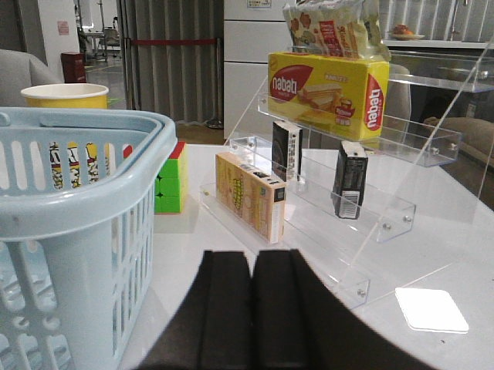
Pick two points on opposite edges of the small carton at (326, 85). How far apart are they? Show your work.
Real size ≈ 9.2 cm
Edge pixels: (322, 129), (329, 56)
Size in pixels = sqrt((329 - 322)^2 + (129 - 56)^2) = 73 px
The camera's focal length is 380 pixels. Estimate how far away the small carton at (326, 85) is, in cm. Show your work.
Depth = focal length * real size / size in pixels = 380 * 9.2 / 73 = 47.9 cm
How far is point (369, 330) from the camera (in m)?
0.077
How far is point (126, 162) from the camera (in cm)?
25.4
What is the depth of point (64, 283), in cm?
23.0
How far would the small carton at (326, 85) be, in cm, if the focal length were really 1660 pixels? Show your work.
Depth = focal length * real size / size in pixels = 1660 * 9.2 / 73 = 209.2 cm
